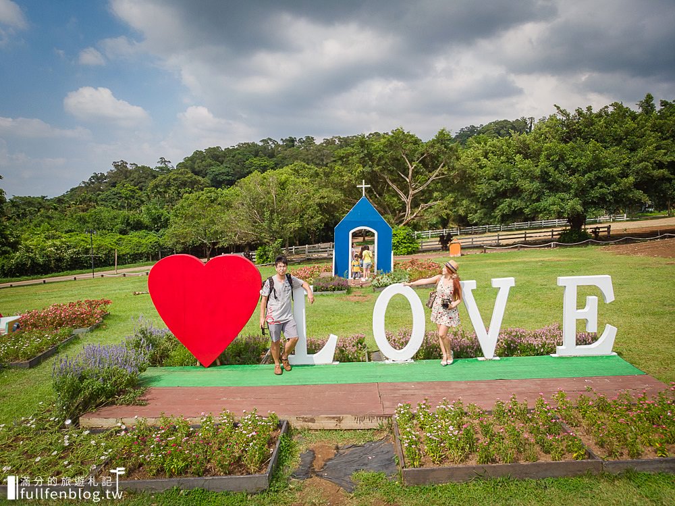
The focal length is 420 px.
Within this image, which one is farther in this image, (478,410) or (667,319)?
(667,319)

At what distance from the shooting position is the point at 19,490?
4031mm

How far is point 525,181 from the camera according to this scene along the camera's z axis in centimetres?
2947

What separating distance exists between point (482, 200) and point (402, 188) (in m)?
6.35

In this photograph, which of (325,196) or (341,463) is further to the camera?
(325,196)

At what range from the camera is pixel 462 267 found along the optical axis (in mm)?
21453

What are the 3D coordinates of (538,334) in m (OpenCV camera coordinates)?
(3.68, 1.50, 7.70)

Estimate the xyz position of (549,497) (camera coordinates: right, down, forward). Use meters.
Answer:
(1.93, 2.22, 3.82)

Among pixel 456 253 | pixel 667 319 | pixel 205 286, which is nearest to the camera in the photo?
pixel 205 286

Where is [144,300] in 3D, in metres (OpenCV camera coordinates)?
(-7.52, 1.87, 16.41)

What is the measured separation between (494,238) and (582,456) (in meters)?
36.6

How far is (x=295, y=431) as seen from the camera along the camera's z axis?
5.12 metres

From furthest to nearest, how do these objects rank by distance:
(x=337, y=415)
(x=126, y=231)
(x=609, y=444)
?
(x=126, y=231) > (x=337, y=415) > (x=609, y=444)

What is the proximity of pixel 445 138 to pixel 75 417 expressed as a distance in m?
30.9

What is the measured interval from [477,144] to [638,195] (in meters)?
20.5

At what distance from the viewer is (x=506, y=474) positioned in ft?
13.4

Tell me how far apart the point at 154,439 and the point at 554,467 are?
407cm

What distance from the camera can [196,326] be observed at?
22.7 feet

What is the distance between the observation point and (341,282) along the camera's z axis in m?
15.8

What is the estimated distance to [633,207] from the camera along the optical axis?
1135 inches

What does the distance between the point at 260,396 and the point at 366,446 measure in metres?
1.78

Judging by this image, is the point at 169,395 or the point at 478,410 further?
the point at 169,395

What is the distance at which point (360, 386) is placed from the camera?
19.9ft
